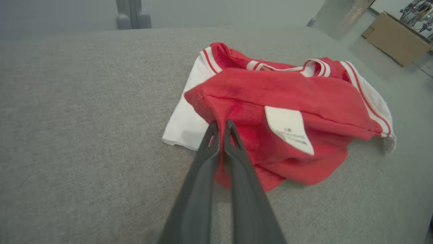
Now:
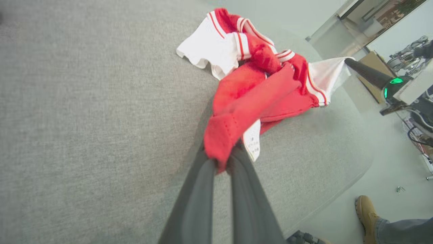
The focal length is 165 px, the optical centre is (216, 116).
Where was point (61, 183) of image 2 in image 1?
out of view
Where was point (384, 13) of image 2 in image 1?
out of view
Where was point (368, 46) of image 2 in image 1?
[373, 6]
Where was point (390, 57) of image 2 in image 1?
[401, 12]
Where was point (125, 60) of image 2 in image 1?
[82, 197]
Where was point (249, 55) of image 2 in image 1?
moved
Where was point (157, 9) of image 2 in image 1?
[124, 71]
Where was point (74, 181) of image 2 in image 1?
out of view
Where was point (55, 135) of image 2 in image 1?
out of view
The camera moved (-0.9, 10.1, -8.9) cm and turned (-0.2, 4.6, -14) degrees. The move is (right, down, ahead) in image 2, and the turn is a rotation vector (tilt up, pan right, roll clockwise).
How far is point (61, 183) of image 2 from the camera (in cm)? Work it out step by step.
Same point in image 1: out of view, so can't triangulate
Depth ≈ 12.6 cm
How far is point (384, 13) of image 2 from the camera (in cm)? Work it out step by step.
Same point in image 1: out of view, so can't triangulate
Depth ≈ 328.4 cm
